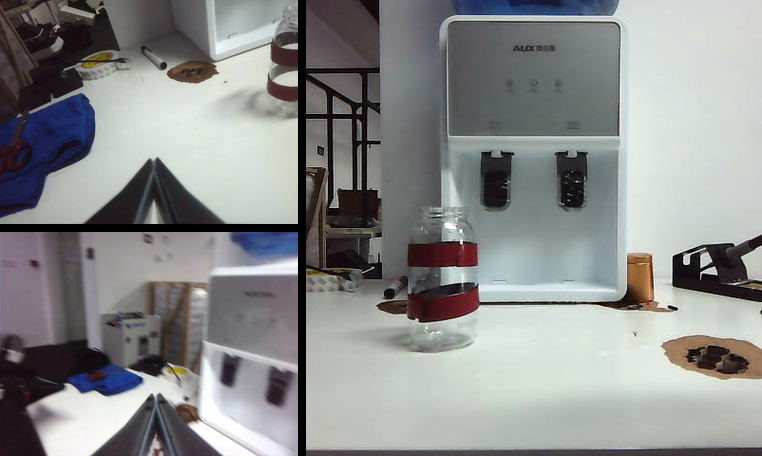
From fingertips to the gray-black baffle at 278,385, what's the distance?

405 millimetres

